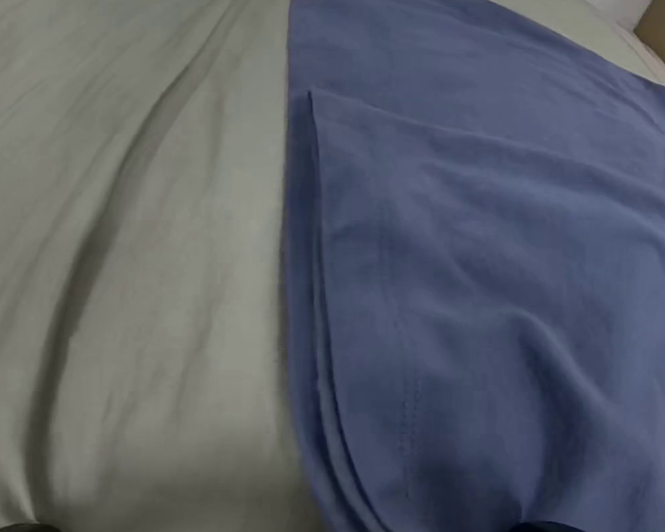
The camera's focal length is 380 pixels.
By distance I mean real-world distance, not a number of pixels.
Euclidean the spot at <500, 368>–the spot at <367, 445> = 2.4 in
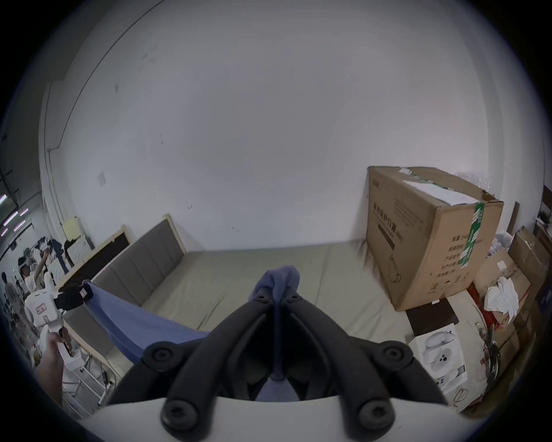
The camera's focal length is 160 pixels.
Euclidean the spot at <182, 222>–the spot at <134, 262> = 21.1 in
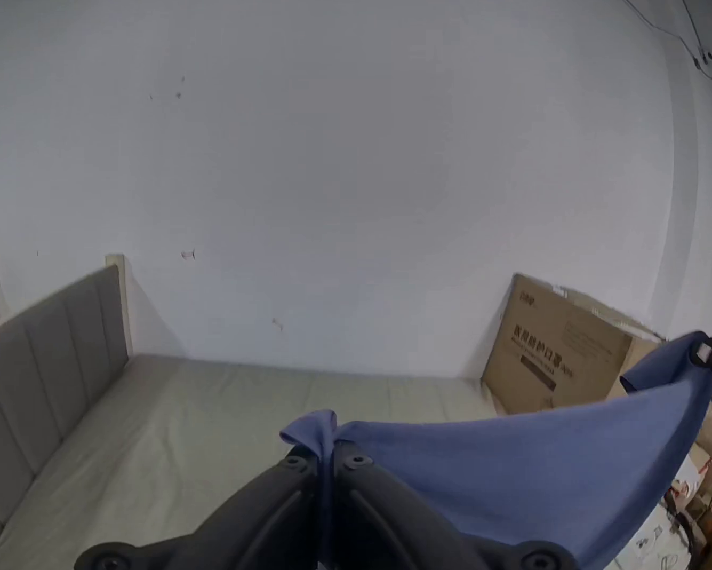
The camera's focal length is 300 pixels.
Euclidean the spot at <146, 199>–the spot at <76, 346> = 21.1 in
